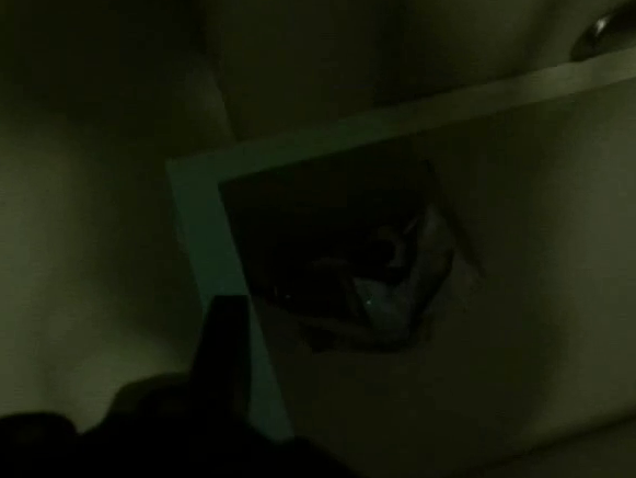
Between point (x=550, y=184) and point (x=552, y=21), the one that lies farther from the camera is point (x=550, y=184).
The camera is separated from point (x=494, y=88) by 0.261 m.
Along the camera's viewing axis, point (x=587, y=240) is 0.351 m out.
